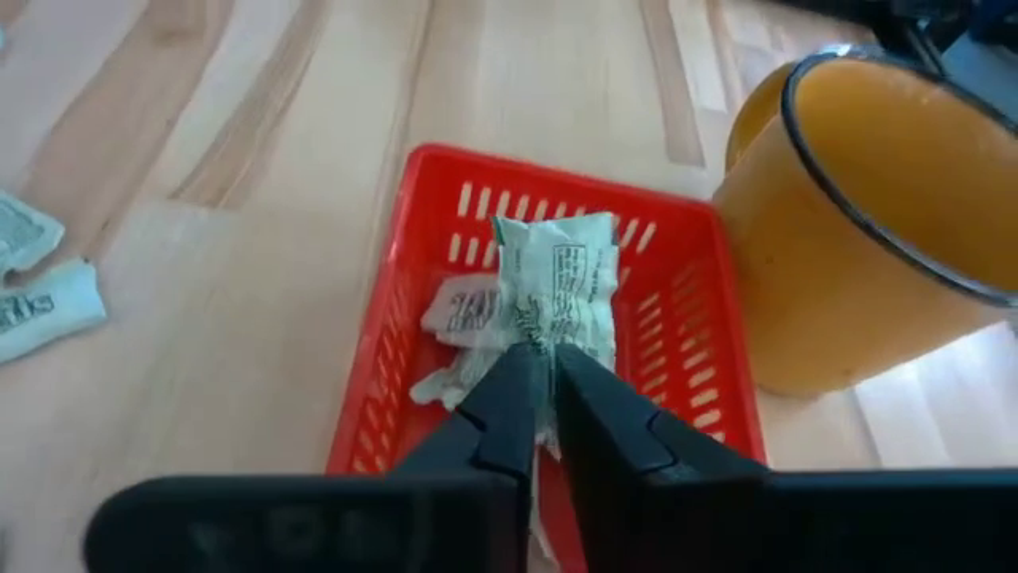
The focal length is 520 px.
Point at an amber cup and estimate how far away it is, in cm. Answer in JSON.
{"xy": [867, 193], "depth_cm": 21.9}
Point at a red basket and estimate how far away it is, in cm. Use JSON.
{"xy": [684, 366], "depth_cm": 17.9}
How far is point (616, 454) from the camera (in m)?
0.067
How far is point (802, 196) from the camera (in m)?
0.156
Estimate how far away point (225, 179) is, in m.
0.218
